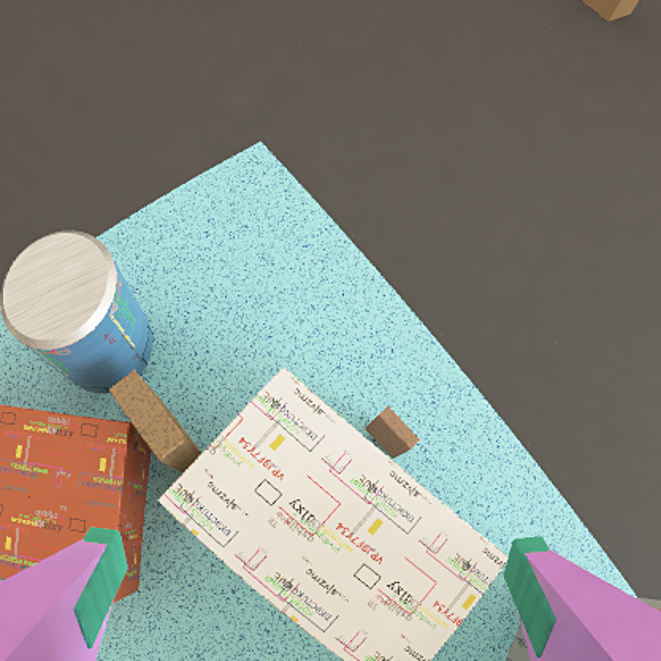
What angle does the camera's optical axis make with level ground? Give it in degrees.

69°

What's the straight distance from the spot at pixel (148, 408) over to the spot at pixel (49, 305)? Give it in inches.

3 inches

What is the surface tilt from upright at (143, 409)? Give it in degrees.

90°

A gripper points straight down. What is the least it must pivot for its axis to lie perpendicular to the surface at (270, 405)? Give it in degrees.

0°

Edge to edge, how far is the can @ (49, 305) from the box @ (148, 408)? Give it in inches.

1 inch

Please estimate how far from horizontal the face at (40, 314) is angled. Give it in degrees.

0°

